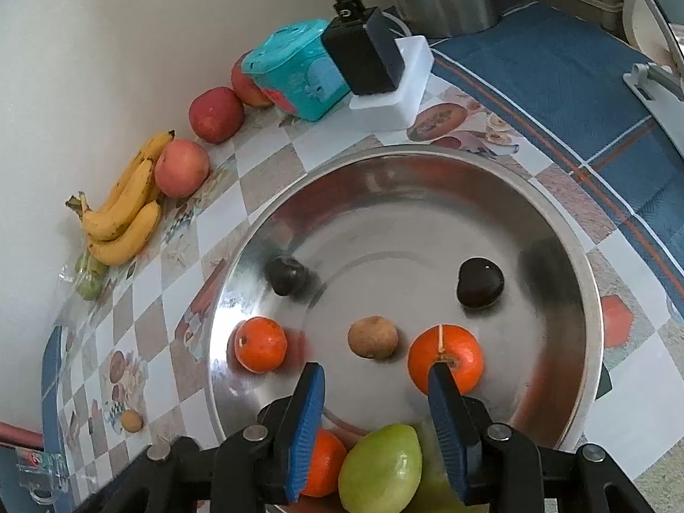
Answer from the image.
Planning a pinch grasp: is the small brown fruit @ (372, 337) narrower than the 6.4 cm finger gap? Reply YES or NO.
YES
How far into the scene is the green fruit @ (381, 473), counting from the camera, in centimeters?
The camera is 13.3 cm from the green fruit @ (381, 473).
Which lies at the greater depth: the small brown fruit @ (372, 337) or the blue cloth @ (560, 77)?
The farther one is the blue cloth.
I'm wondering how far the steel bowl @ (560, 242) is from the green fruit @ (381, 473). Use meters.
~0.138 m
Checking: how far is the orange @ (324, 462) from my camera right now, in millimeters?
149 mm, roughly.
